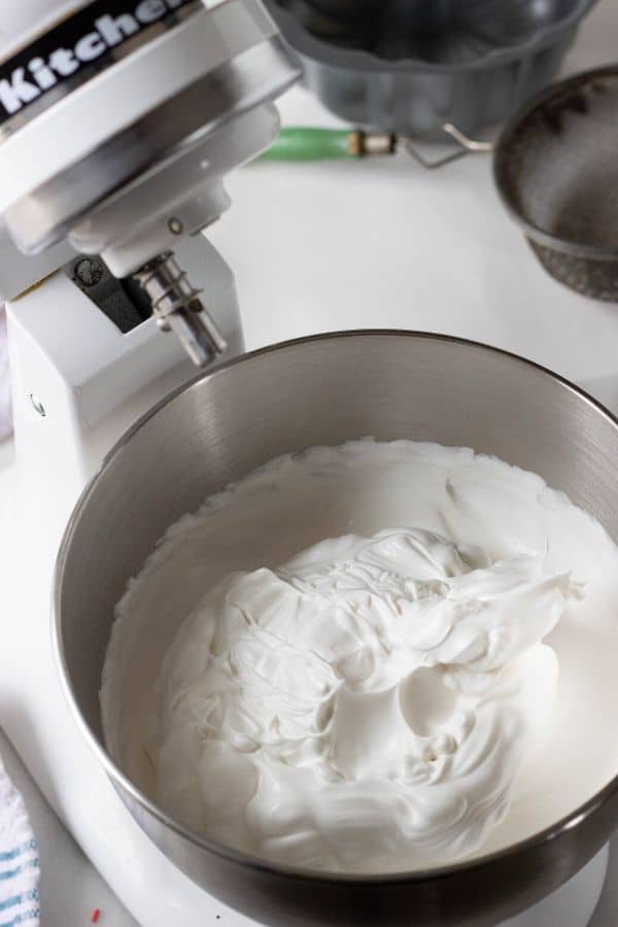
In this picture, how far from the camera is the green handled utensil located at 361,144? -> It's 104.9 centimetres away.
